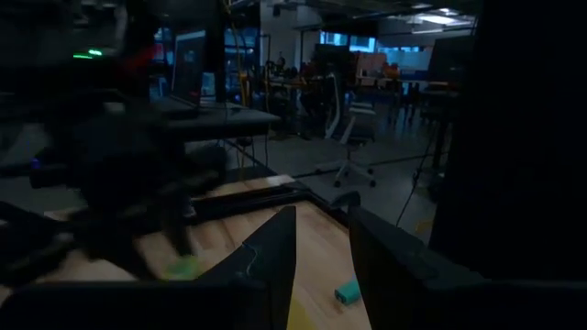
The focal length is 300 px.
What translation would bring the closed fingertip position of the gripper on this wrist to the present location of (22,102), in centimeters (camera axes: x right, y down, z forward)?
(-20.6, -6.4, 10.2)

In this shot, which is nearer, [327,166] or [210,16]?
[210,16]

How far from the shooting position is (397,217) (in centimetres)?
248.2

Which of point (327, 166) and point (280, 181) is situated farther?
point (327, 166)

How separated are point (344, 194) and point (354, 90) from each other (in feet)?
15.12

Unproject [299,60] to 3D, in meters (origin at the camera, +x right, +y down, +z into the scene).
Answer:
(0.059, -1.869, 5.276)

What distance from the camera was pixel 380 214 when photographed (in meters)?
2.52

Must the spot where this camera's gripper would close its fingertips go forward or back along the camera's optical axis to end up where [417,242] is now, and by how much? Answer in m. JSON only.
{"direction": "back", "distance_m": 0.033}

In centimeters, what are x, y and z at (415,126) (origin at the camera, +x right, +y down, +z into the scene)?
(207.7, -70.9, 520.8)

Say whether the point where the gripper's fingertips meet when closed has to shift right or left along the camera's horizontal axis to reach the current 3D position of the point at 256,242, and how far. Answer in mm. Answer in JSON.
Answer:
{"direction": "left", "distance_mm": 20}

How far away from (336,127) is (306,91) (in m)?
1.86

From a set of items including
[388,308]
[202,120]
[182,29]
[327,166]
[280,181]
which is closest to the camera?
[388,308]

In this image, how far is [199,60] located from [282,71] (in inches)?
176.30

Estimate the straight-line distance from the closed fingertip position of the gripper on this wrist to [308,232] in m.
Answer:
0.53

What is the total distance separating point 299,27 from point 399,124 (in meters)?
2.41

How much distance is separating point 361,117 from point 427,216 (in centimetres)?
111.1

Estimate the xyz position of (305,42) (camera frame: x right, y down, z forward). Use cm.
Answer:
(17.0, -216.6, 520.4)

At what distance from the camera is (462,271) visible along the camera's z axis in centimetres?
6.2

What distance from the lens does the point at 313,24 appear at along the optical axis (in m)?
5.14

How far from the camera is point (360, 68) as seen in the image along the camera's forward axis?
495.2cm

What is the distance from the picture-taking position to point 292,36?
17.070 ft

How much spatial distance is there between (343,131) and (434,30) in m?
3.32

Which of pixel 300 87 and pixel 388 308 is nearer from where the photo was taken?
pixel 388 308

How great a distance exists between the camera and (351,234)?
10.1 centimetres

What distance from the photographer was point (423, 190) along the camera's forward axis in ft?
10.09

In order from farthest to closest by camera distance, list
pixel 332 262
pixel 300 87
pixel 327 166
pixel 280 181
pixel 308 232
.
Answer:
pixel 300 87 > pixel 327 166 > pixel 280 181 > pixel 308 232 > pixel 332 262

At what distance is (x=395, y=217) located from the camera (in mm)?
2480
